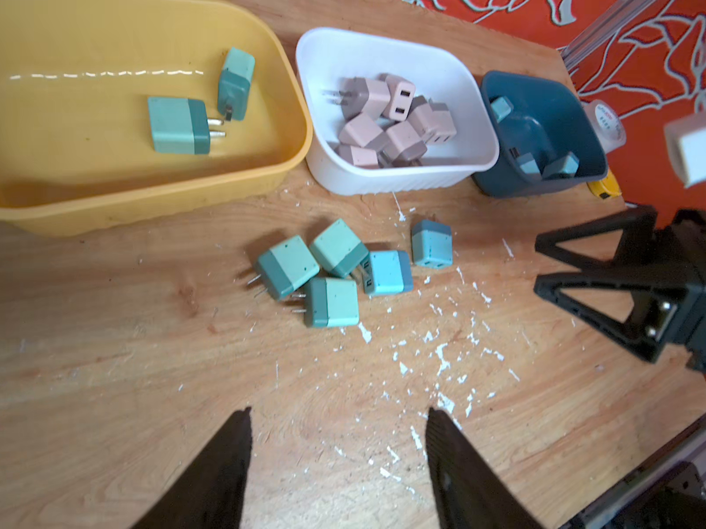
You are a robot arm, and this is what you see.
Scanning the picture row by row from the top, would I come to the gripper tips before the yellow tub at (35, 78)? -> No.
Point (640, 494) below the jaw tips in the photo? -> Yes.
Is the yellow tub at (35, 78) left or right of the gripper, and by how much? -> From here, 9.8 in to the left.
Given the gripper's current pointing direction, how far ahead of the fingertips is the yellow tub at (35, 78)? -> Around 8.6 in forward.
